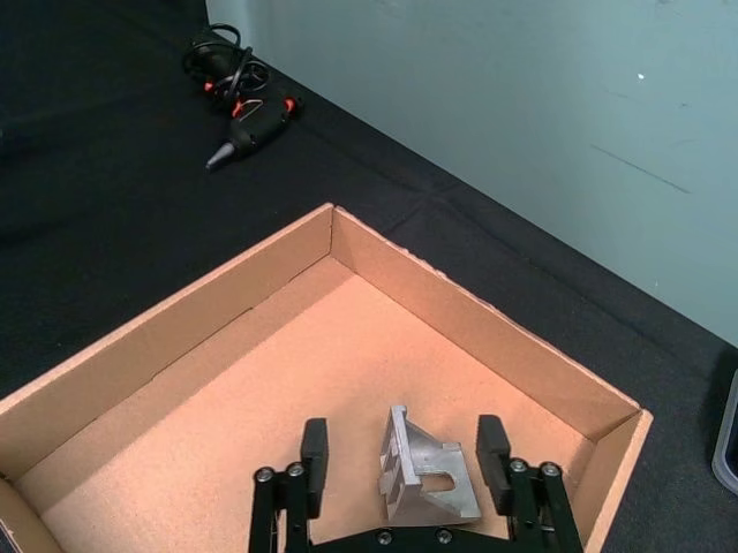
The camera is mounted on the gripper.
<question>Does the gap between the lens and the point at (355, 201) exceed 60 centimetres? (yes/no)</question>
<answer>No.</answer>
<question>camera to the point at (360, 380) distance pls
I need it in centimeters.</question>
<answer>I'd estimate 24.1 centimetres.</answer>
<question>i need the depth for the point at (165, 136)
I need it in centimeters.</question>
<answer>Close to 37.0 centimetres.</answer>
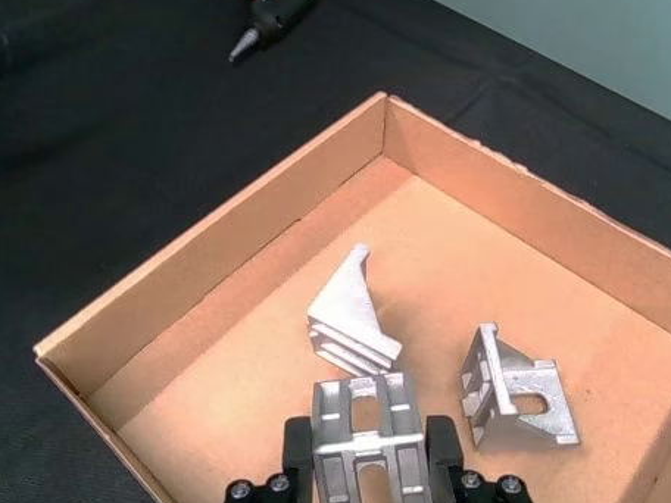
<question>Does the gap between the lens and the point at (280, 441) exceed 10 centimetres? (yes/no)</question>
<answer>Yes.</answer>
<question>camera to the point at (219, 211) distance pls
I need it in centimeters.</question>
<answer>I'd estimate 24.9 centimetres.</answer>
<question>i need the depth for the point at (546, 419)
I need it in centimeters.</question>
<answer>Close to 22.7 centimetres.</answer>
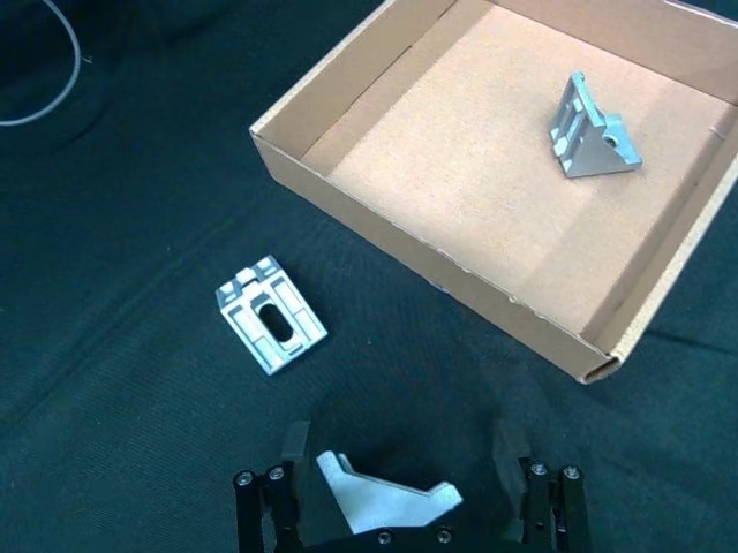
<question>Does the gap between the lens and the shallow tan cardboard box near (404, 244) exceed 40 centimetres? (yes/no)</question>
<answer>No.</answer>
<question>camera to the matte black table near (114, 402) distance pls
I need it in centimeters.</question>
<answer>I'd estimate 22.1 centimetres.</answer>
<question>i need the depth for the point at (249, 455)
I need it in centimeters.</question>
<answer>Close to 20.6 centimetres.</answer>
